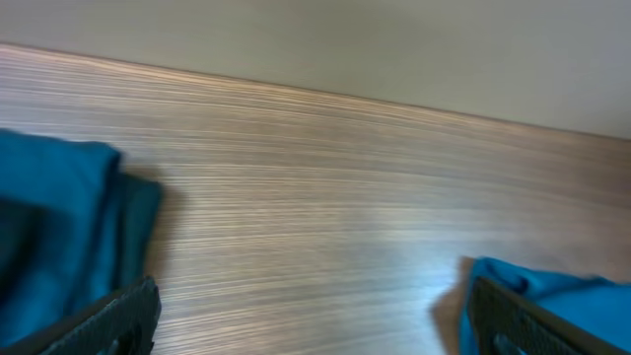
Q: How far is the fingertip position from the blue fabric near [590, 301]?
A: From the fingertips, the distance to the blue fabric near [590, 301] comes to 0.408 m.
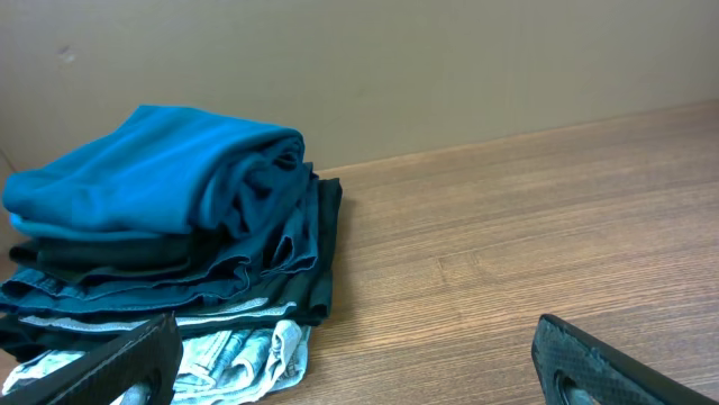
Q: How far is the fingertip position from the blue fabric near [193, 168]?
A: From the fingertips, the distance to the blue fabric near [193, 168] comes to 0.247 m.
